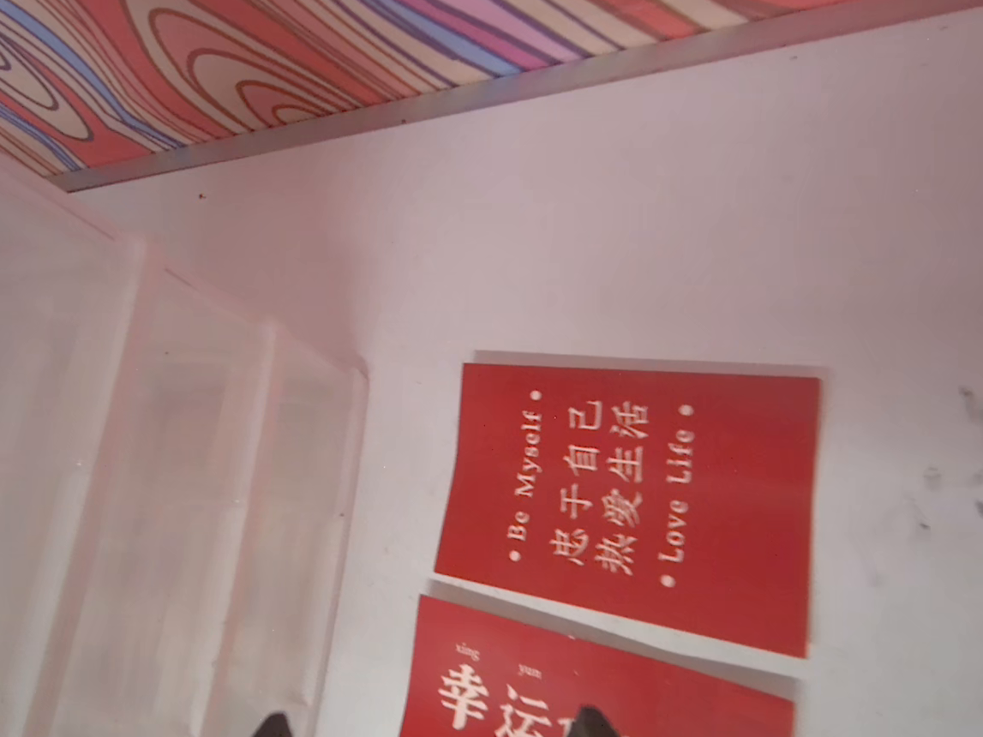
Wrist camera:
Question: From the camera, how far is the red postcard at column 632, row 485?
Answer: 23.8 centimetres

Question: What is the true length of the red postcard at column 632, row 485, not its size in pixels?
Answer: 14.5 centimetres

